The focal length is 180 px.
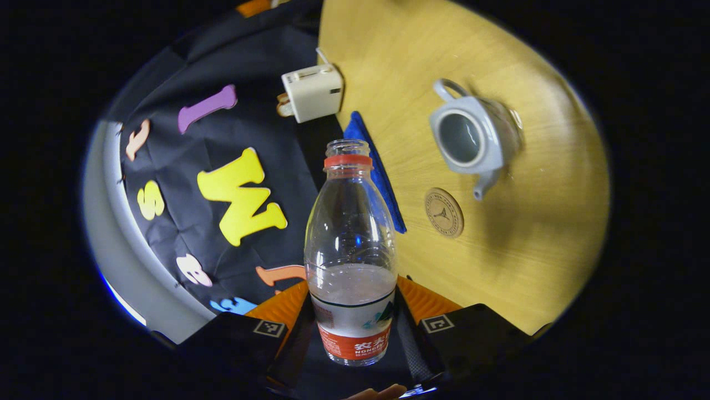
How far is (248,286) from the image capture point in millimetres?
647

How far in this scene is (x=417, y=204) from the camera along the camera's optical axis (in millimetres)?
338

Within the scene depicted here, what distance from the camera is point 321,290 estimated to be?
9.0 centimetres

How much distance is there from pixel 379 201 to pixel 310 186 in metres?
0.542

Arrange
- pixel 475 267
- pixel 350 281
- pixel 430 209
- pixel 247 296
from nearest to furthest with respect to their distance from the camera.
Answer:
1. pixel 350 281
2. pixel 475 267
3. pixel 430 209
4. pixel 247 296

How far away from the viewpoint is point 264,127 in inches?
20.96

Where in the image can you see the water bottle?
(350,260)

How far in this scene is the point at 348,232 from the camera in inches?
3.60

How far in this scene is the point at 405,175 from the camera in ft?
1.091

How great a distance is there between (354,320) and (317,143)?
62.4 cm

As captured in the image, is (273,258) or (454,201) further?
(273,258)

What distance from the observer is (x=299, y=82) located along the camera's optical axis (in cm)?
34.0

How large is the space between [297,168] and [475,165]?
58.1cm

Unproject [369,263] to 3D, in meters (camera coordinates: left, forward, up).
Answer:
(-0.008, 0.090, -0.035)

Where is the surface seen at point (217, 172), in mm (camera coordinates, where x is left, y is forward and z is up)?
(522, 524, 142)

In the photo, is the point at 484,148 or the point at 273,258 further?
the point at 273,258

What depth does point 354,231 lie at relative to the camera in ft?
0.300
